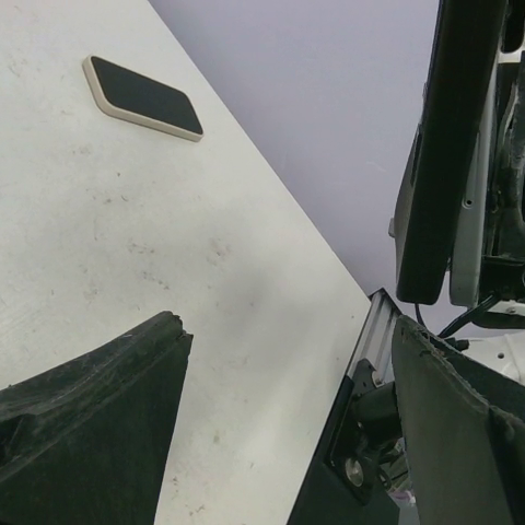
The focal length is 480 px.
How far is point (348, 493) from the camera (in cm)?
48.4
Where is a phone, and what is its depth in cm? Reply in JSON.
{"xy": [135, 98], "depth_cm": 52.6}
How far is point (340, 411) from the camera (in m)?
0.54
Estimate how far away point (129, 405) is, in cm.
10.2
